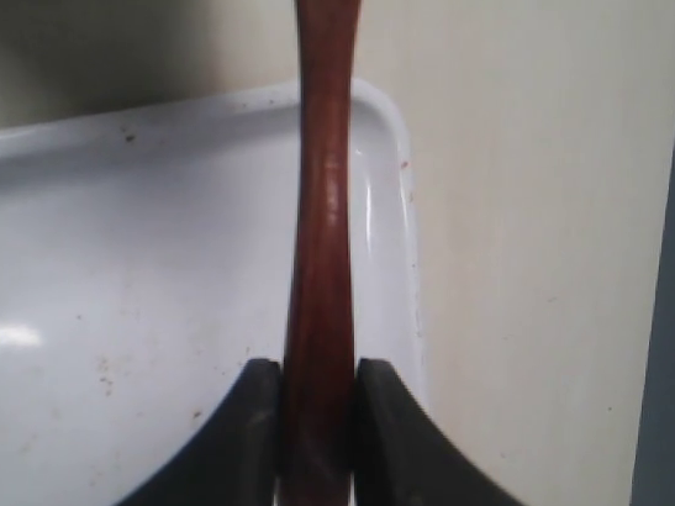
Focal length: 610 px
**is the spoon @ (318, 217) closer than 5.8 cm to the camera**
No.

**distance camera the tray @ (91, 280)
Give it in cm.**
17.4

**Estimate how far the tray @ (91, 280) lies from point (490, 288) in the physical scene. Give it in cm.**
17.8

**Based on this photo, what's the distance between point (328, 186) and the spoon @ (318, 217) (cm)?**
0.5

